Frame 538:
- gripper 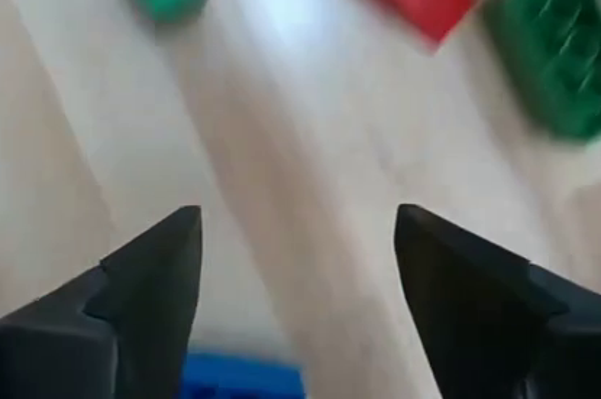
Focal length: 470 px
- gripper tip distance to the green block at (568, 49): 13.5 cm
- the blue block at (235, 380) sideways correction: left 1.7 cm
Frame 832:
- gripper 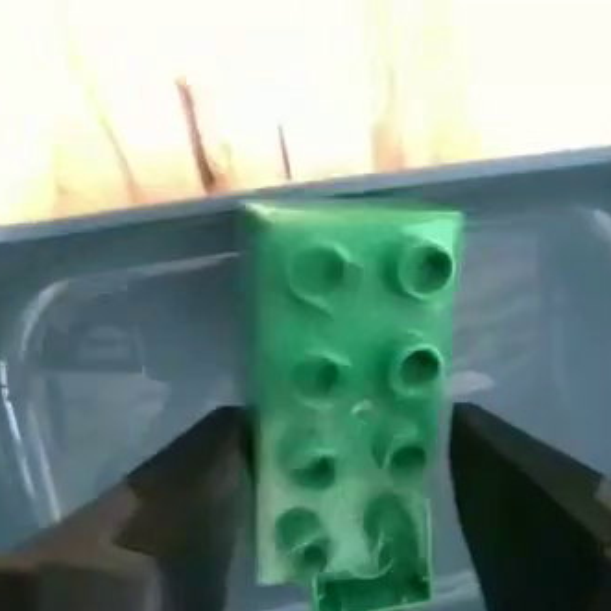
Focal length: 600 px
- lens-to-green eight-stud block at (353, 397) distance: 9.6 cm
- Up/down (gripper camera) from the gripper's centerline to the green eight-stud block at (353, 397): up
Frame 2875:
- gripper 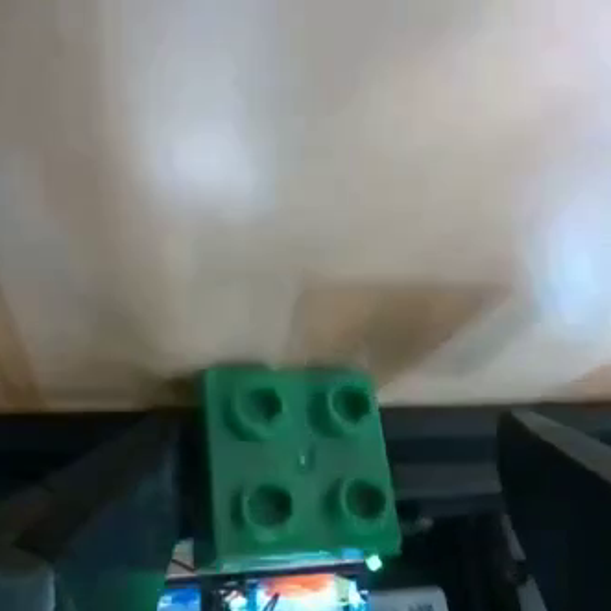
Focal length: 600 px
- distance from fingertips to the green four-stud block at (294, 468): 1.6 cm
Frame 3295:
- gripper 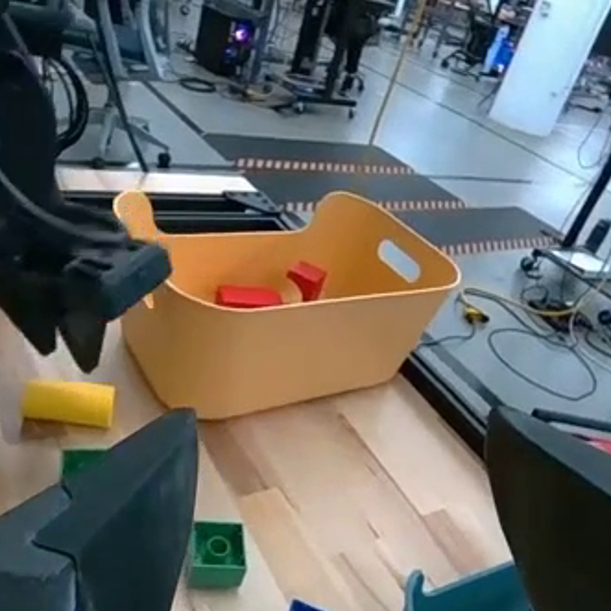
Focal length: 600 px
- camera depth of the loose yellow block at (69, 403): 41.1 cm
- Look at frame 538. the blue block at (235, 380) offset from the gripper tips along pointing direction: 2.8 cm
